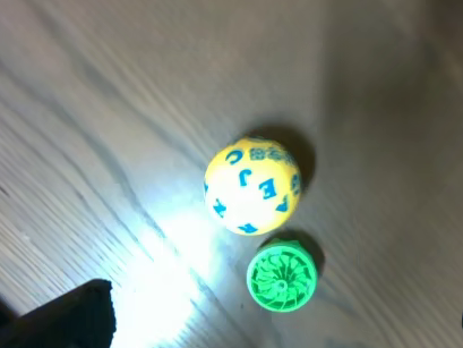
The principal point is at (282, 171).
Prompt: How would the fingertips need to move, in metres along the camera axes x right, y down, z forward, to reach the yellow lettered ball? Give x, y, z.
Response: (-0.019, -0.031, 0.132)

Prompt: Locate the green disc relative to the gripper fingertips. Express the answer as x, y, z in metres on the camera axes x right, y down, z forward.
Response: (0.000, 0.045, 0.174)

